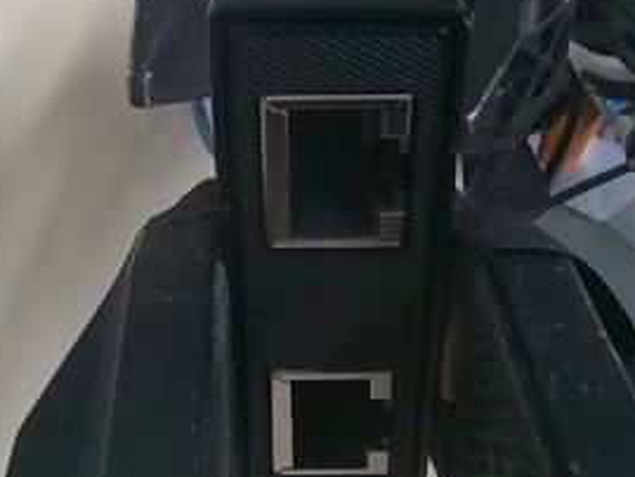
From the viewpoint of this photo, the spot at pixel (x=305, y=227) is 82 millimetres away.
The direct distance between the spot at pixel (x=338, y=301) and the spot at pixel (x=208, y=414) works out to 23 millimetres.
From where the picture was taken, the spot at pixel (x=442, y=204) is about 82 millimetres away.
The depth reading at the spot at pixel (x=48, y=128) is 298 millimetres.
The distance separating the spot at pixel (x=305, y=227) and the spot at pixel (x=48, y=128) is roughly 235 millimetres.
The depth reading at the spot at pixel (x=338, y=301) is 85 millimetres.
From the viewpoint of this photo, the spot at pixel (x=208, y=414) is 65 millimetres away.
